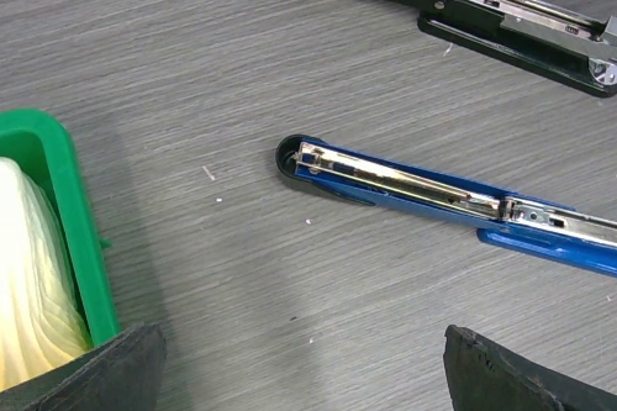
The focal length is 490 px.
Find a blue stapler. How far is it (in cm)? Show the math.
Pixel: (543, 228)
Endpoints: (482, 239), (496, 188)
Size in the image = sqrt((496 - 482)^2 + (239 - 188)^2) = 53 px
True size ≈ 3.4 cm
Depth = focal length * true size / size in the image = 490 * 3.4 / 53 = 31.4 cm
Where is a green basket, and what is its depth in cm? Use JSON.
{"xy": [28, 136], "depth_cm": 22.5}
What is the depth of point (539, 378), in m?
0.098
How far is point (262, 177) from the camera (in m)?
0.298
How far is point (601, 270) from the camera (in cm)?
32.0
